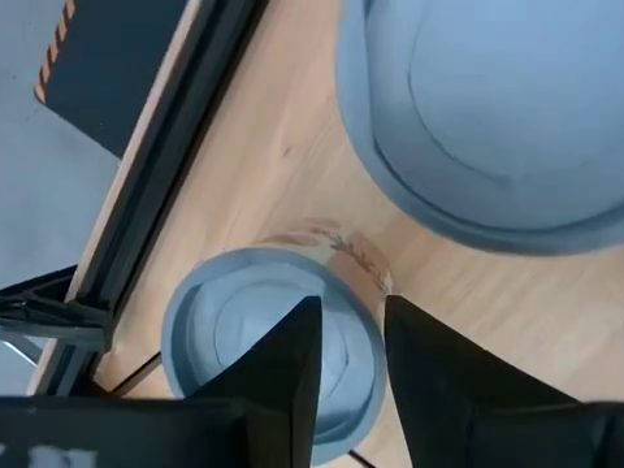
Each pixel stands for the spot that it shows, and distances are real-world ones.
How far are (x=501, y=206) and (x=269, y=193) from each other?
5.50 inches

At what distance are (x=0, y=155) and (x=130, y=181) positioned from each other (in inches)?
50.58

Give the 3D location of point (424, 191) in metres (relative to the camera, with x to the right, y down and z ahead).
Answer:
(0.021, -0.008, 0.078)

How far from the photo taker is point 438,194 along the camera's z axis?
0.253 feet

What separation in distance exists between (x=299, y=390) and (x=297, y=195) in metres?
0.11

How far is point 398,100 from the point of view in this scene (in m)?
0.08

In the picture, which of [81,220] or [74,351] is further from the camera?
[81,220]

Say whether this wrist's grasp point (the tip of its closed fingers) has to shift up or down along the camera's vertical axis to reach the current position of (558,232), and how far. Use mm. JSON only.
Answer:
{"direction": "up", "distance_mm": 21}

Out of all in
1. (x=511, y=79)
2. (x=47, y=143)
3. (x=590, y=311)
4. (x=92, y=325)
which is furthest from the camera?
(x=47, y=143)

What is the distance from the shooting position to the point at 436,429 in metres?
0.07

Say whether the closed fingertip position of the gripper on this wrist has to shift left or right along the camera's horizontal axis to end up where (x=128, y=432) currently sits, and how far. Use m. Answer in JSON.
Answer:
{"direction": "left", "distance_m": 0.026}

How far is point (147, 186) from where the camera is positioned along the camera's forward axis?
0.681ft

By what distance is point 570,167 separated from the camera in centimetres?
7.2

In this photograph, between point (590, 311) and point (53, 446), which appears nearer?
point (53, 446)

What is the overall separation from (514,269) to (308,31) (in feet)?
0.43

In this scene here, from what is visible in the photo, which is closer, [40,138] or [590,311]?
[590,311]

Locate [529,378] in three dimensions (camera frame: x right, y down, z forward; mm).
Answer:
(34, 22, 64)

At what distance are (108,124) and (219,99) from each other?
1008 millimetres

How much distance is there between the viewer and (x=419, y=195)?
77 mm

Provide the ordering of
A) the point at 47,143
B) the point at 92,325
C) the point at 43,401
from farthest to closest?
1. the point at 47,143
2. the point at 92,325
3. the point at 43,401

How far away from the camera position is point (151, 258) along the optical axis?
0.23 m

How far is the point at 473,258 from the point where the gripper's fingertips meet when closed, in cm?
6.6

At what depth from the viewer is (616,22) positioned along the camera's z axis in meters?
0.07

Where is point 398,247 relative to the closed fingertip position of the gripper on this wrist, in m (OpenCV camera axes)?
(0.022, -0.015, 0.049)

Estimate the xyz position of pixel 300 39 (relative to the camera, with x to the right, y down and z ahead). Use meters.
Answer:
(-0.005, -0.086, 0.186)

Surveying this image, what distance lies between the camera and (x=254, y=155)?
0.20 metres

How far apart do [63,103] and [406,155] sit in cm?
126.6
